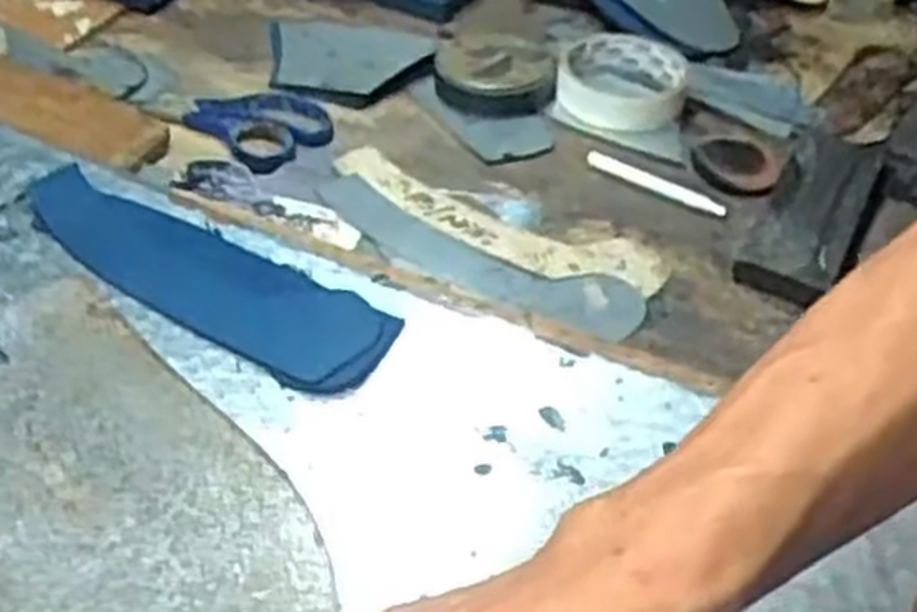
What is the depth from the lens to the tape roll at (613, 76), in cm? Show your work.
Opposite edges: (555, 83), (687, 83)
Physical size across the view ≈ 8.7 cm
Apparent size = 687 − 555 = 132 px
Focal length ≈ 1130 px
Distance = focal length × physical size / apparent size = 1130 × 8.7 / 132 = 74.5 cm
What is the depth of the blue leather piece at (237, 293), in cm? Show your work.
Opposite edges: (28, 199), (382, 359)
Physical size across the view ≈ 20.2 cm
Apparent size = √((382 − 28)² + (359 − 199)²) = 388 px
Distance = focal length × physical size / apparent size = 1130 × 20.2 / 388 = 58.8 cm
